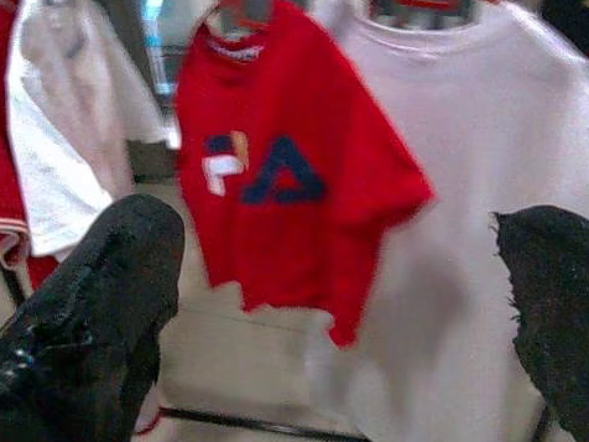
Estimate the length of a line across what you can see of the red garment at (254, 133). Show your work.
Real size ≈ 38.5 cm
Endpoints: (193, 42), (366, 301)
Apparent size = sqrt((366 - 193)^2 + (301 - 42)^2) = 311 px
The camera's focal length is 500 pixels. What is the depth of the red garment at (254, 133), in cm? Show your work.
Depth = focal length * real size / apparent size = 500 * 38.5 / 311 = 61.9 cm
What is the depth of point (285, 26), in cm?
49.9
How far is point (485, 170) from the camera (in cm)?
50.7
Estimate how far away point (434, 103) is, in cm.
52.2
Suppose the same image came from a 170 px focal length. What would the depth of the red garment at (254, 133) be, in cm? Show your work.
Depth = focal length * real size / apparent size = 170 * 38.5 / 311 = 21.0 cm
